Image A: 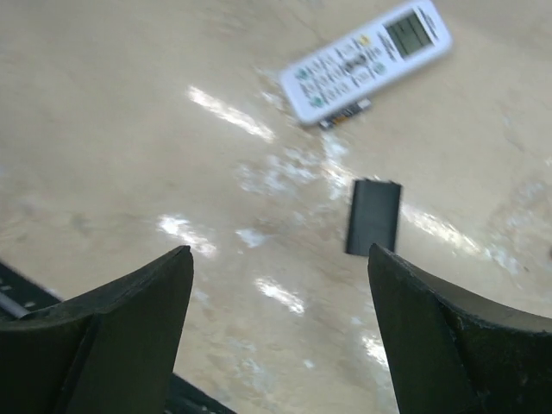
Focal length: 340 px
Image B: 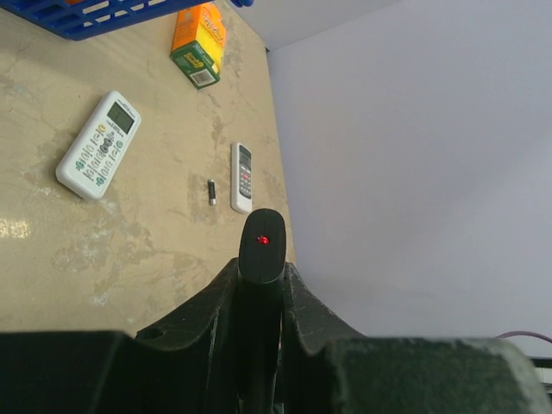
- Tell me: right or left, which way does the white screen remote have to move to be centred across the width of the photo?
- Right.
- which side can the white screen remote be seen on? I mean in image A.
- Right.
